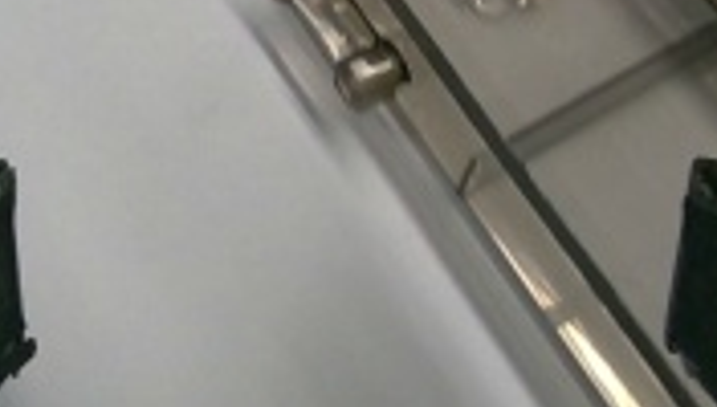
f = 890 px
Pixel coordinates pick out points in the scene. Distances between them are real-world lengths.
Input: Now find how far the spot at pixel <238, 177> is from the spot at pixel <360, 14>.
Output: Approx. 1.5 in.
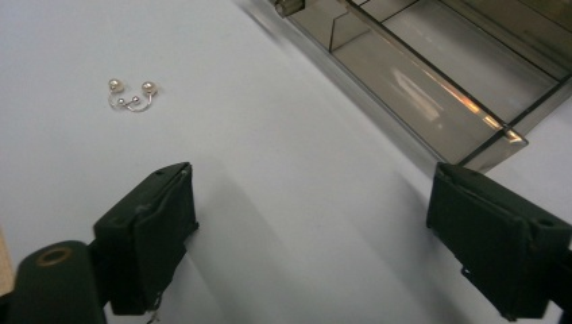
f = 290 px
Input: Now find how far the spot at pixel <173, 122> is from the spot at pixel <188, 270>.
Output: Approx. 2.3 in.
